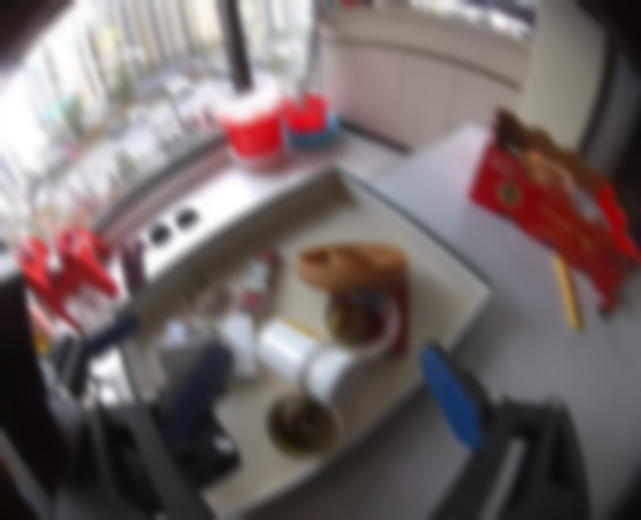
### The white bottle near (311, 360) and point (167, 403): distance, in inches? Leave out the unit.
3.1

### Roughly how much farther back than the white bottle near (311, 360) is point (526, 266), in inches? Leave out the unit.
3.6

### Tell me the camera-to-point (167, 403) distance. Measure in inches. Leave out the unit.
2.4

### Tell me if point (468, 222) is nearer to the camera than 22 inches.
Yes.

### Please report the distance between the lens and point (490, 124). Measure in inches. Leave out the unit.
28.7

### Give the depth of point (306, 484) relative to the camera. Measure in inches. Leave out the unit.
5.2

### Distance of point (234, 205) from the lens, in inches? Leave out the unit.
43.3

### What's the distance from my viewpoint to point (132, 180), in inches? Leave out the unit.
40.4

